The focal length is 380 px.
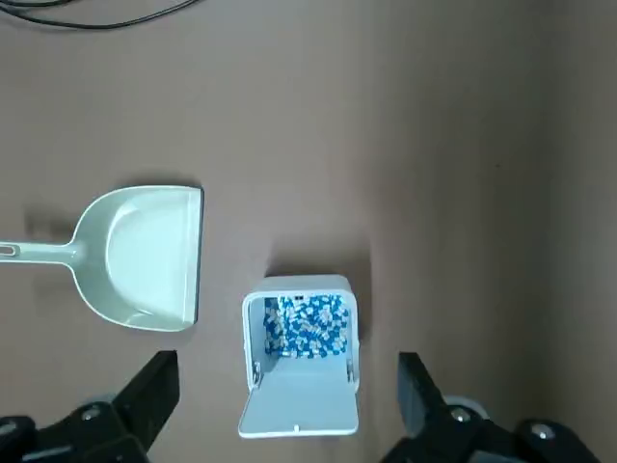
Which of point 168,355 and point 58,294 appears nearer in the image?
point 168,355

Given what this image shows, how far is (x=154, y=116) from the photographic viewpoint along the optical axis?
22.99 inches

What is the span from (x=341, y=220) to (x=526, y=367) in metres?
0.384

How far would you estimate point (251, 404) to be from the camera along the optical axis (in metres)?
0.452

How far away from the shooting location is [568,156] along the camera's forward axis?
1.850 feet

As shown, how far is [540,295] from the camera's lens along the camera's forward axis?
1.926 feet

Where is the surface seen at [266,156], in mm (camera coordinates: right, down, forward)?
(-68, -125, 583)

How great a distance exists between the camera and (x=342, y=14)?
1.824 feet

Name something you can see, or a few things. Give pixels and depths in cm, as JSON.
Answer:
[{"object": "dustpan", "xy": [145, 257], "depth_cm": 60.8}, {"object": "trash can", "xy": [299, 362], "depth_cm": 58.7}]

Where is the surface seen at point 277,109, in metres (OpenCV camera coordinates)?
(-0.051, -0.196, 0.575)

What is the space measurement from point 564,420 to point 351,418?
42.9cm

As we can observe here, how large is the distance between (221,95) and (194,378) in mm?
464

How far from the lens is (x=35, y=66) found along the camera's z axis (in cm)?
58.3

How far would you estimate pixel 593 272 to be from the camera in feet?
1.901

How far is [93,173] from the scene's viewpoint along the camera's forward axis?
598 mm

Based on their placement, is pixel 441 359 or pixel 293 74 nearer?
pixel 293 74

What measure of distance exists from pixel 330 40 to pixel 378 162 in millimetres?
196

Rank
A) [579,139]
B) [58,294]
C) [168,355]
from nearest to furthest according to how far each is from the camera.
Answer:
[168,355] → [579,139] → [58,294]
